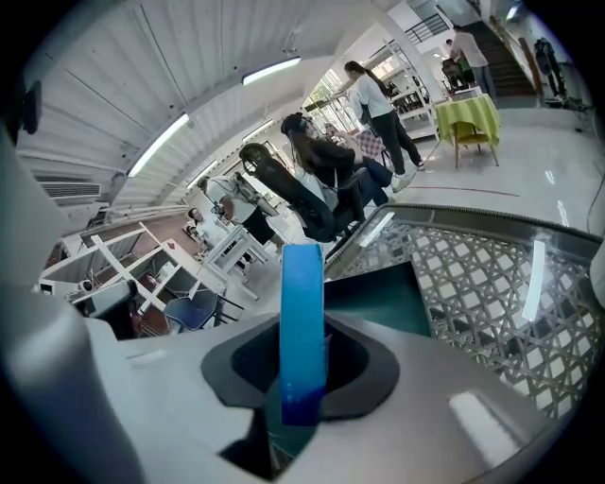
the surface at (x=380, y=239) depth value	0.34 m
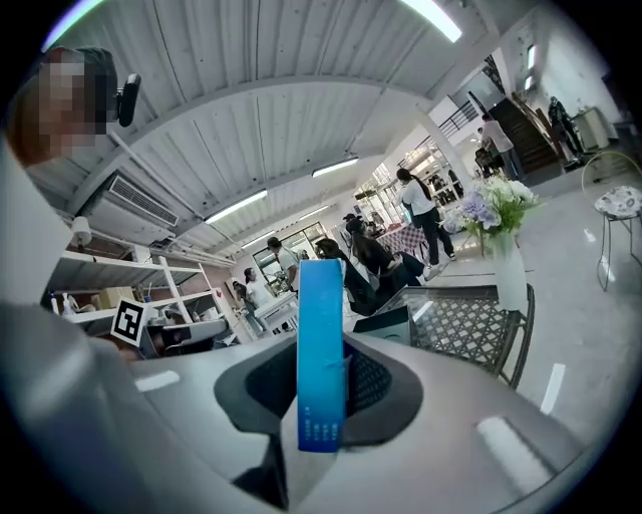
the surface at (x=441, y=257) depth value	2.16 m
